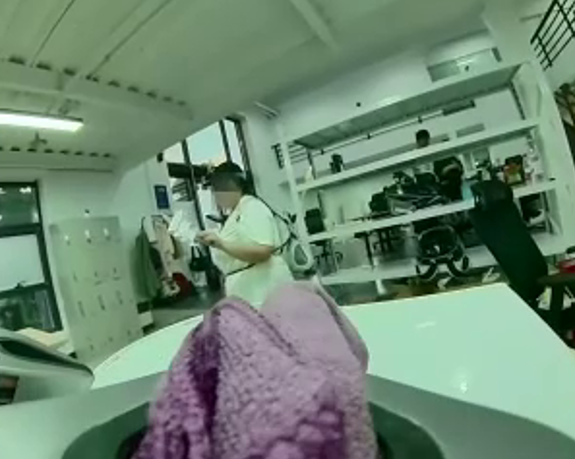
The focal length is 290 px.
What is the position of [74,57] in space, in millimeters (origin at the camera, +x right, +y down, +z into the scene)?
(-1720, -1417, 1796)

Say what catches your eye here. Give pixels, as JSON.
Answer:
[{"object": "bunched purple knitted cloth", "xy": [260, 407]}]

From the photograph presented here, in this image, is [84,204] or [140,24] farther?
[84,204]

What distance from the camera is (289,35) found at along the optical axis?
2.444 m

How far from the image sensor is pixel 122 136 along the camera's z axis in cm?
354.3

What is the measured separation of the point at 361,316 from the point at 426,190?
2.162m

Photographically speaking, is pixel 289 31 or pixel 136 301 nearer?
pixel 289 31

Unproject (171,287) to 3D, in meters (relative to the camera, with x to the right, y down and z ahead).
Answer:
(-1.903, 0.978, 4.538)

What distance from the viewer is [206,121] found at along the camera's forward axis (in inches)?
132.80

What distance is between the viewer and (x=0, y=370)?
146 mm

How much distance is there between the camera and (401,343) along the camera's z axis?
246 millimetres

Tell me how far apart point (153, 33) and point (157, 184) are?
3.442 m

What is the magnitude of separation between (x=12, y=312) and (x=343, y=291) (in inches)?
162.22

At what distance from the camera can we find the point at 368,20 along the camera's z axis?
236.1cm

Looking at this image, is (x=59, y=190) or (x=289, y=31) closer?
(x=289, y=31)

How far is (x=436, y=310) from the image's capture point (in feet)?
0.981

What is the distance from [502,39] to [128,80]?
11.268ft

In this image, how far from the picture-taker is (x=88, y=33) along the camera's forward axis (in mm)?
1622
